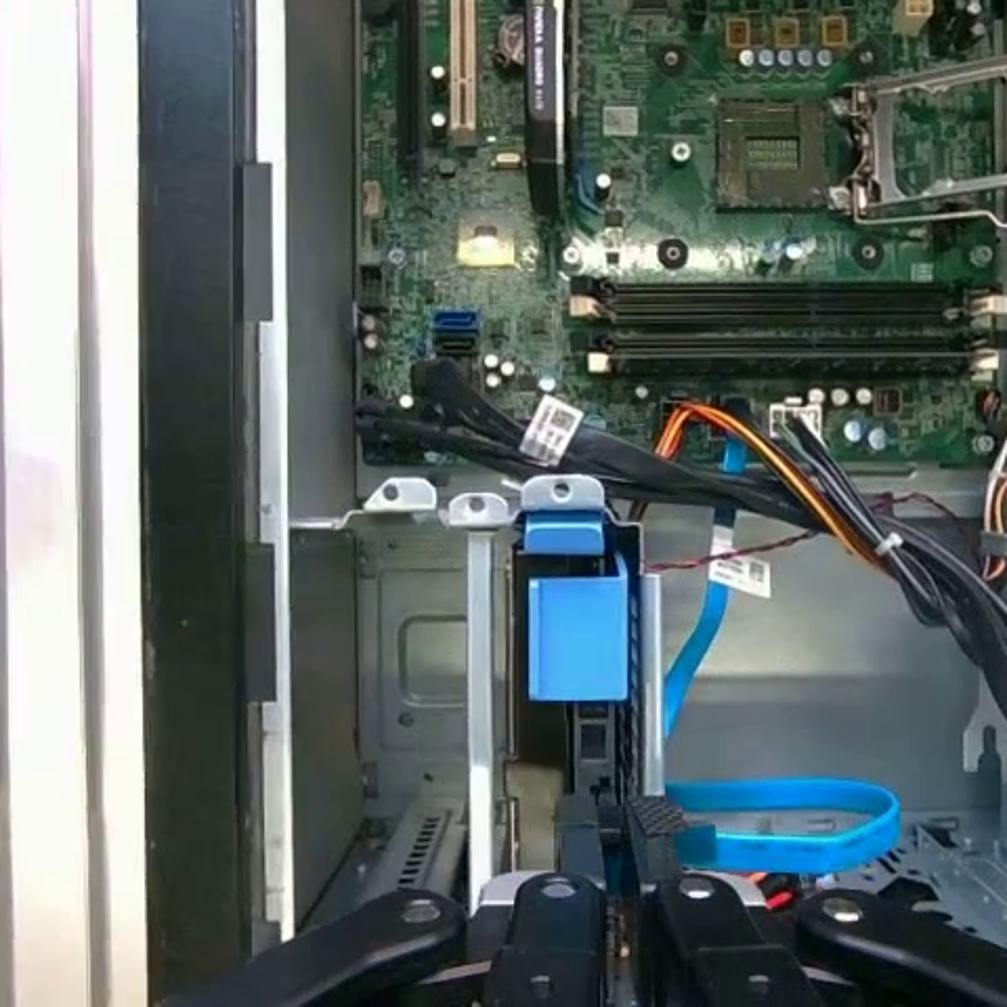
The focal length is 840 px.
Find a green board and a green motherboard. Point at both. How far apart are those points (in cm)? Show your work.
Green board: pixel (651, 116), depth ~ 31.7 cm
Green motherboard: pixel (622, 282), depth ~ 31.7 cm
Offset in the image plane ~ 6.5 cm
Depth offset = 31.7 - 31.7 = 0.0 cm
Total distance = sqrt(offset in the image plane**2 + depth offset**2) = sqrt(6.5**2 + 0.0**2) = 6.5 cm
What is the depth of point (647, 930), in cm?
11.6
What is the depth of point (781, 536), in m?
0.28
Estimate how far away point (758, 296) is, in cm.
31.1
